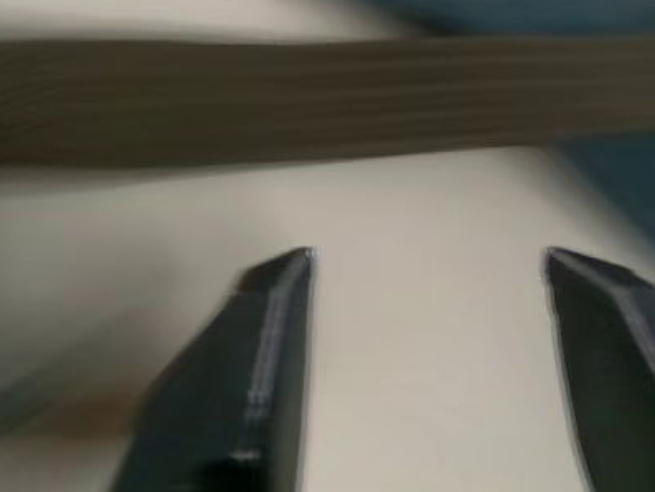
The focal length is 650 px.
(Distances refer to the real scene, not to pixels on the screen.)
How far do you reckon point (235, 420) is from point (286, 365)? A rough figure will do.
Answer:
1 cm
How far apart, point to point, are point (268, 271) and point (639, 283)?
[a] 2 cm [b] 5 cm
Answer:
[b]
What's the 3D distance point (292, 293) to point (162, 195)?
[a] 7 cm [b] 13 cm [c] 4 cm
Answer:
[a]
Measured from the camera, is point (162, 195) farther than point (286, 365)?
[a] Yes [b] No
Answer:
[a]
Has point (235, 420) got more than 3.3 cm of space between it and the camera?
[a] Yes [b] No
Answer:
[a]
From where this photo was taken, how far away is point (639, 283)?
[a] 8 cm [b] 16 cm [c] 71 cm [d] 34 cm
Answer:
[a]
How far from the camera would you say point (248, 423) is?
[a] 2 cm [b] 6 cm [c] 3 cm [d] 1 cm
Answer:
[b]
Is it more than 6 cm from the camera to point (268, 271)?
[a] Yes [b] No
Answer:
[a]
